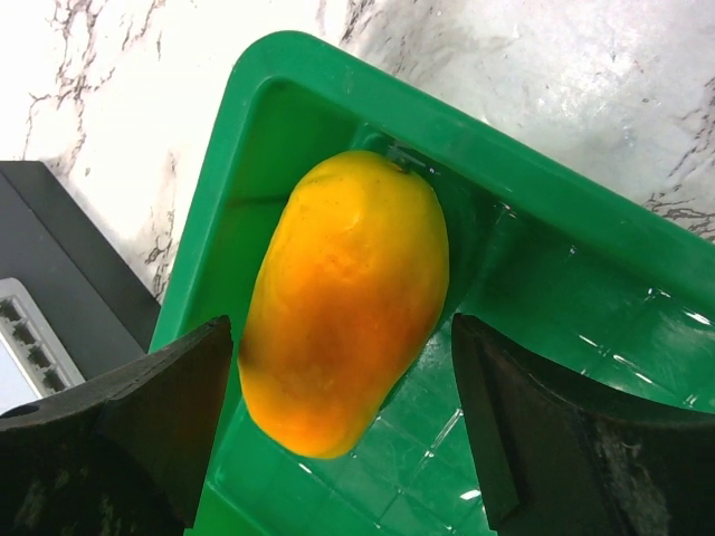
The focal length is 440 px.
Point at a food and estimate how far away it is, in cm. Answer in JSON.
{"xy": [353, 279], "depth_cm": 12.0}
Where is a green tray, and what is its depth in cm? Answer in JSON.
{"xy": [582, 276], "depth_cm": 14.6}
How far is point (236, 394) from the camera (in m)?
0.212
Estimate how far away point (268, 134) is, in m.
0.124
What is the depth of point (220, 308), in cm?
15.6
